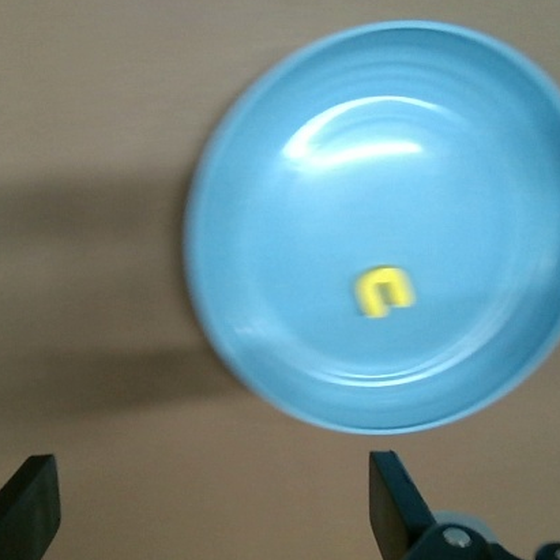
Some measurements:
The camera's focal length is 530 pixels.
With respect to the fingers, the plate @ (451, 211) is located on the right.
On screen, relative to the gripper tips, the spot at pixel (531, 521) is lower.
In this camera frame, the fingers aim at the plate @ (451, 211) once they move up.
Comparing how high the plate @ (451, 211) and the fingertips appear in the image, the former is higher.
